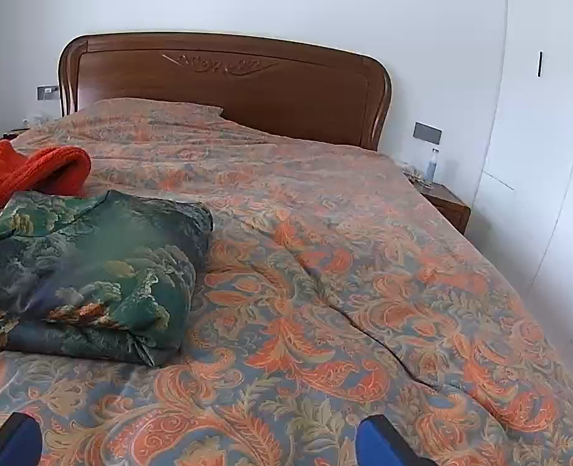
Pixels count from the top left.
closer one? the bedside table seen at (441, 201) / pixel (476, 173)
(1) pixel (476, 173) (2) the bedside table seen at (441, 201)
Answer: 2
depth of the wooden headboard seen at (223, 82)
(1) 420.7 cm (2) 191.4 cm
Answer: 2
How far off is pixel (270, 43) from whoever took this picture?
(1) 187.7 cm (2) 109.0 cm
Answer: 1
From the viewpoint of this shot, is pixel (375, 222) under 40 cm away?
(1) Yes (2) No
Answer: 2
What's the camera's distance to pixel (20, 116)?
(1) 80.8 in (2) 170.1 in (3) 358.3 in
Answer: 1
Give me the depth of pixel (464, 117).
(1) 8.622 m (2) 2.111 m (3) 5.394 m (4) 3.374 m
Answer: 2
